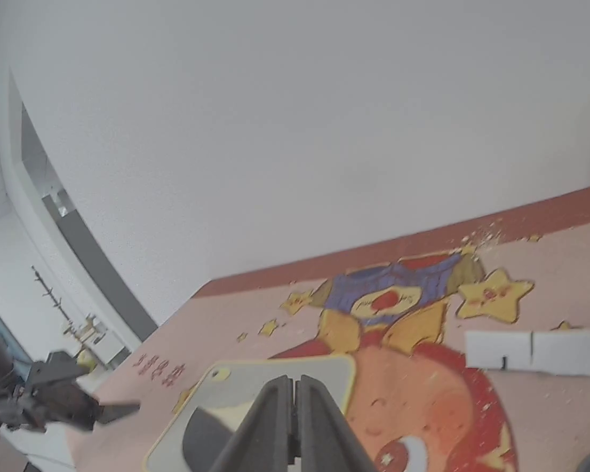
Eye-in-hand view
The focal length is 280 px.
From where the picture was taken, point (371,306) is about 35.8 centimetres away.
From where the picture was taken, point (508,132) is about 31.3 centimetres away.
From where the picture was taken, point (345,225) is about 52.8 centimetres away.
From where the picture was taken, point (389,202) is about 46.1 centimetres away.
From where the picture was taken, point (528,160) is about 31.3 centimetres away.
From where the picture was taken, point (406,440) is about 17.7 centimetres away.
